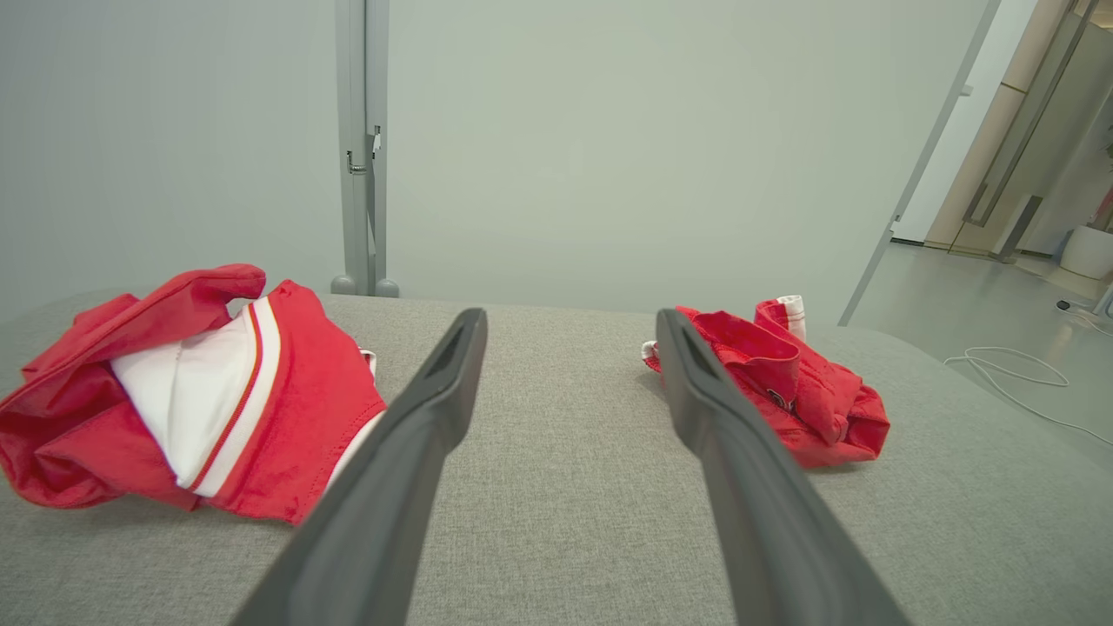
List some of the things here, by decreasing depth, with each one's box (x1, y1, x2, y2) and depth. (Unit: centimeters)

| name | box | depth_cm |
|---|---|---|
| red cloth | [677, 300, 890, 468] | 26.2 |
| red and white garment | [0, 264, 386, 523] | 19.2 |

